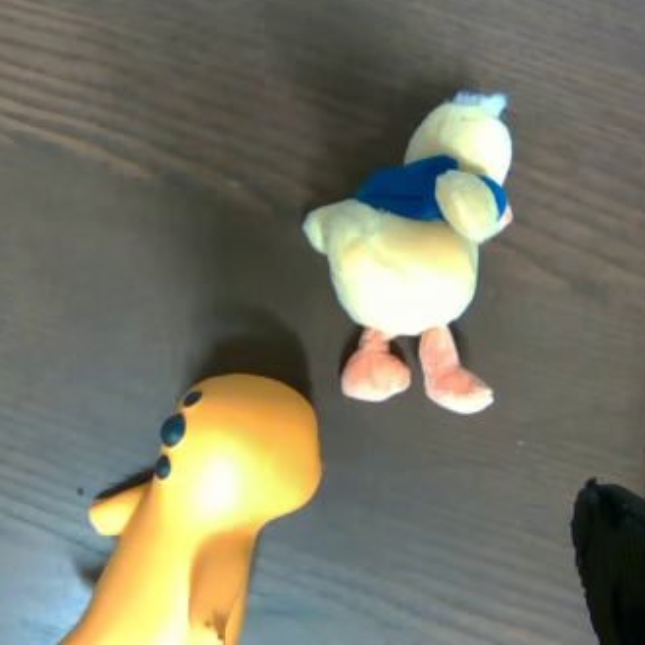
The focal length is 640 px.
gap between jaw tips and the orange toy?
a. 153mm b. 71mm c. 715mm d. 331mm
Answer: a. 153mm
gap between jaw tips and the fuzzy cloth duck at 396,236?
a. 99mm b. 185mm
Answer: b. 185mm
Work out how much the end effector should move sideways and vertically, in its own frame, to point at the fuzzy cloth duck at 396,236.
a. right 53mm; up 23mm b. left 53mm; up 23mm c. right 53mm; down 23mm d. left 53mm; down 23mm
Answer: c. right 53mm; down 23mm
